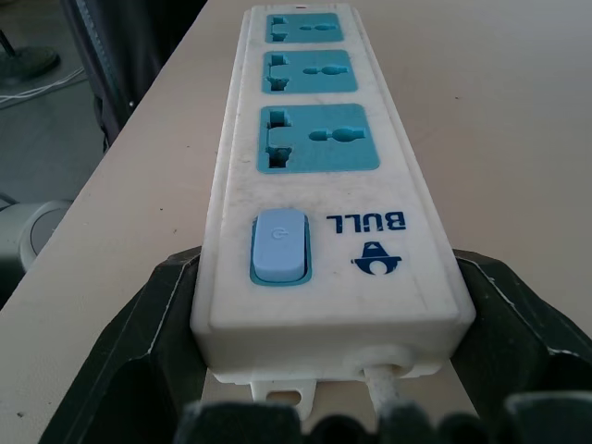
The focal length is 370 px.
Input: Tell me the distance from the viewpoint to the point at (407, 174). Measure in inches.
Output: approx. 3.7 in
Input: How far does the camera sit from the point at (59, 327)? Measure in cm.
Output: approx. 11.7 cm
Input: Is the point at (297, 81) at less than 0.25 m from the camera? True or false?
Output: true
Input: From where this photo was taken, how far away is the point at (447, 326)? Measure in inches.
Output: approx. 2.7 in
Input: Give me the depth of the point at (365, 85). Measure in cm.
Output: approx. 12.5 cm
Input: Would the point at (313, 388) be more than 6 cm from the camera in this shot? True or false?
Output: true
